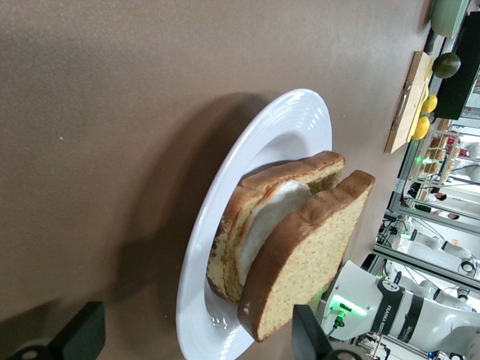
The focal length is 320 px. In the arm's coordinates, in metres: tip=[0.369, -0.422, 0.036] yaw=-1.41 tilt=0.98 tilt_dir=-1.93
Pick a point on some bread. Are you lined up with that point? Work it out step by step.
Bread: pixel (297, 261)
Going straight down, the gripper lands at: (181, 311)
Error right in the picture ≈ 0.074 m
Error up in the picture ≈ 0.000 m
Picture right, in the arm's axes = (cos(yaw), sin(yaw)) = (cos(-1.41), sin(-1.41)) = (0.160, -0.987)
Picture up, in the arm's axes = (-sin(yaw), cos(yaw)) = (0.987, 0.160)
Move = error right × picture right + error up × picture up = 0.074 × (0.160, -0.987) + 0.000 × (0.987, 0.160) = (0.012, -0.073) m
Target = tip + move = (0.369, -0.422) + (0.012, -0.073) = (0.381, -0.495) m
Distance to move = √(0.012² + (-0.073)²) = 0.074 m
Lined up (within 0.02 m)? 0.074 ≥ 0.02, so no
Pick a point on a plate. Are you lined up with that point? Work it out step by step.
Plate: pixel (292, 128)
Going straight down, the gripper lands at: (181, 311)
Error right in the picture ≈ 0.124 m
Error up in the picture ≈ 0.069 m
Picture right, in the arm's axes = (cos(yaw), sin(yaw)) = (cos(-1.41), sin(-1.41)) = (0.160, -0.987)
Picture up, in the arm's axes = (-sin(yaw), cos(yaw)) = (0.987, 0.160)
Move = error right × picture right + error up × picture up = 0.124 × (0.160, -0.987) + 0.069 × (0.987, 0.160) = (0.088, -0.111) m
Target = tip + move = (0.369, -0.422) + (0.088, -0.111) = (0.457, -0.533) m
Distance to move = √(0.088² + (-0.111)²) = 0.142 m
Lined up (within 0.02 m)? 0.142 ≥ 0.02, so no
